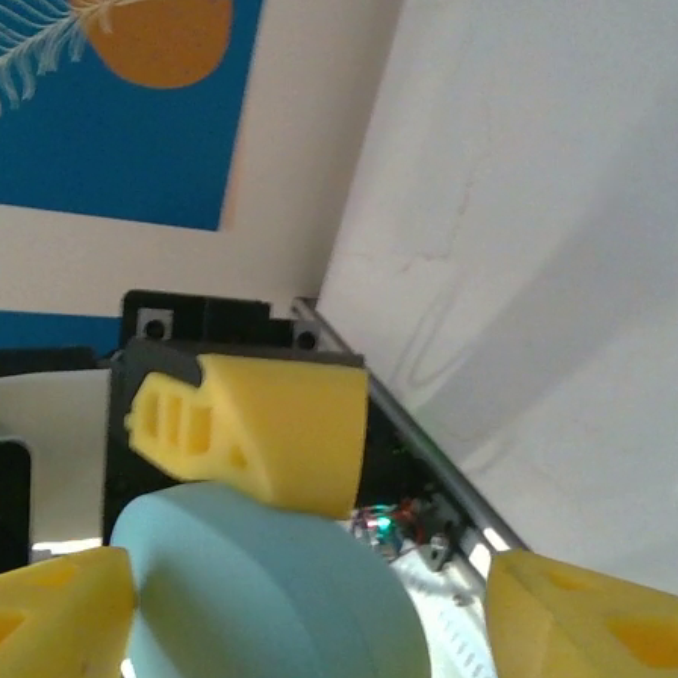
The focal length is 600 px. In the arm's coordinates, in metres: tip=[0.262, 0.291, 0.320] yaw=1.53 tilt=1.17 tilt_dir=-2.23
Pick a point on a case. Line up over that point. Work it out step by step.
Case: at (274, 618)
Spot straight below the gripper: (309, 574)
Error right in the image ≈ 0.011 m, ignoring height (the point only appears left of the landing spot because of the viewpoint)
Error up in the image ≈ -0.003 m
Image right, in the arm's axes = (cos(yaw), sin(yaw)) = (cos(1.53), sin(1.53)) = (0.041, 0.999)
Image up, in the arm's axes = (-sin(yaw), cos(yaw)) = (-0.999, 0.041)
Move = error right × image right + error up × image up = 0.011 × (0.041, 0.999) + (-0.003) × (-0.999, 0.041) = (0.003, 0.011) m
Goal = tip + move = (0.262, 0.291) + (0.003, 0.011) = (0.265, 0.302) m
Distance to move = √(0.003² + 0.011²) = 0.011 m
Lined up before the move (within 0.02 m)? 0.011 < 0.02, so yes
